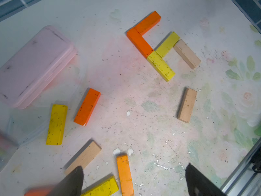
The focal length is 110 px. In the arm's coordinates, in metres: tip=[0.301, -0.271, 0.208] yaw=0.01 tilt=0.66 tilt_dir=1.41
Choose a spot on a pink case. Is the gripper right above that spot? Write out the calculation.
Pink case: at (30, 65)
Where the gripper would land: (124, 140)
Gap right in the image ~ -0.221 m
Gap up in the image ~ 0.164 m
Image right, in the arm's axes = (cos(yaw), sin(yaw)) = (cos(0.01), sin(0.01)) = (1.000, 0.010)
Image up, in the arm's axes = (-sin(yaw), cos(yaw)) = (-0.010, 1.000)
Move = gap right * image right + gap up * image up = -0.221 * (1.000, 0.010) + 0.164 * (-0.010, 1.000) = (-0.223, 0.162) m
Goal = tip + move = (0.301, -0.271) + (-0.223, 0.162) = (0.078, -0.109) m
Distance to move = sqrt((-0.223)**2 + 0.162**2) = 0.276 m
Lined up (within 0.02 m)? 0.276 >= 0.02, so no
